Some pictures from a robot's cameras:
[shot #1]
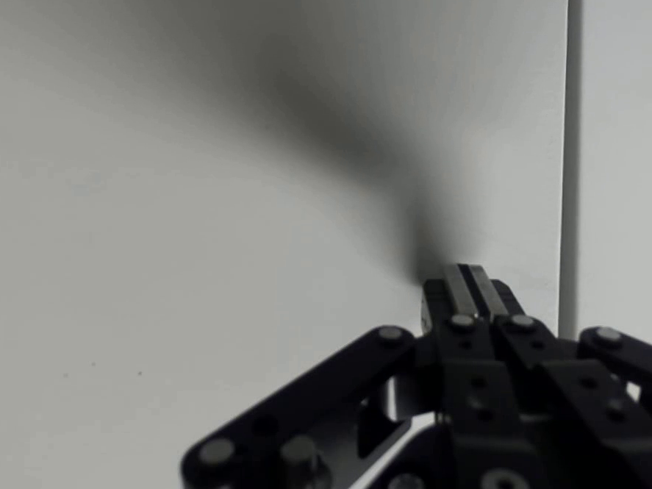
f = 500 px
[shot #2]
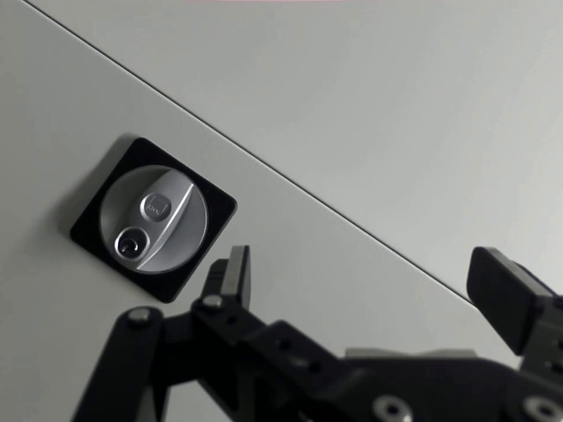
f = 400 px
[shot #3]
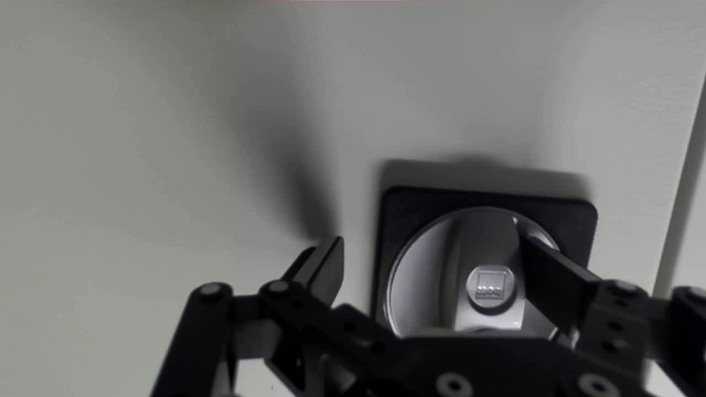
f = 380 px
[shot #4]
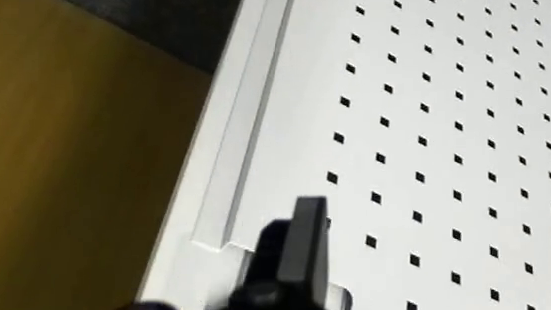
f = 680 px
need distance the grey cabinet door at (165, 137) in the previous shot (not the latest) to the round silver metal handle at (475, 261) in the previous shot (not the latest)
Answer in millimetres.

143

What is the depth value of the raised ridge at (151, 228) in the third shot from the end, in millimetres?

275

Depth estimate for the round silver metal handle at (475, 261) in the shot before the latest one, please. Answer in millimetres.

158

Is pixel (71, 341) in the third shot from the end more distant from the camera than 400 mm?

no

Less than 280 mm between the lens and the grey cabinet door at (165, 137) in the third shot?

yes

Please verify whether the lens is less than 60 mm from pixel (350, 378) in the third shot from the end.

no

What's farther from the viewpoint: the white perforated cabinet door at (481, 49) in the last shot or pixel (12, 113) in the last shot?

pixel (12, 113) in the last shot

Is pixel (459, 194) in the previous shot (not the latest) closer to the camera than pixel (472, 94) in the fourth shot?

yes

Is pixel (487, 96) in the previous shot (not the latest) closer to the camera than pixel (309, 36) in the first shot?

yes

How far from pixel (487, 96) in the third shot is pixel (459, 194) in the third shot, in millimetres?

43

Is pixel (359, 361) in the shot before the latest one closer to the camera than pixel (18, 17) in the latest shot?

yes

